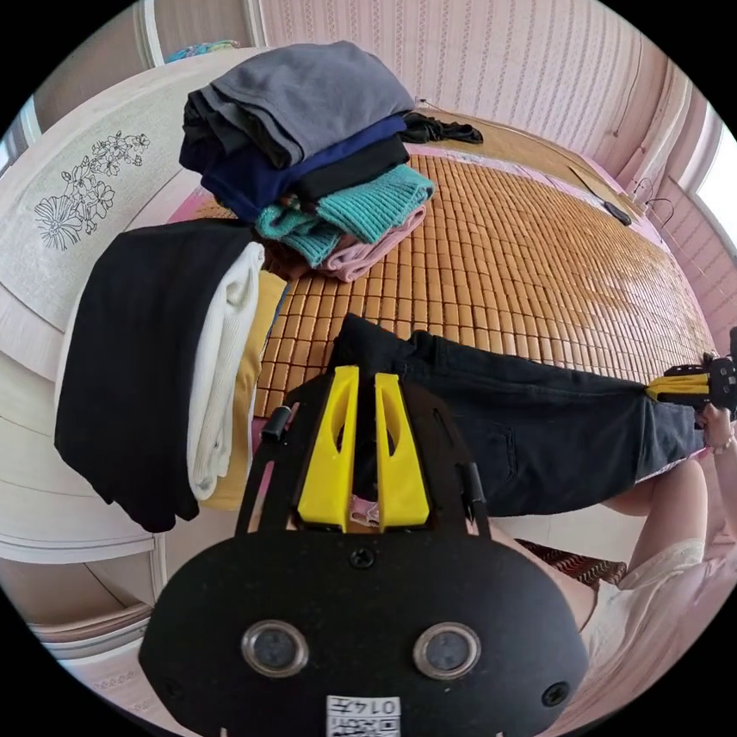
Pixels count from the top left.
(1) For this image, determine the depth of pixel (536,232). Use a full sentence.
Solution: The camera depth at pixel (536,232) is 49.1 centimetres.
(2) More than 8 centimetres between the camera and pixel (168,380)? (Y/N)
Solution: Y
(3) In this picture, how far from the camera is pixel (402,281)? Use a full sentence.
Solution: The camera is separated from pixel (402,281) by 41.9 centimetres.
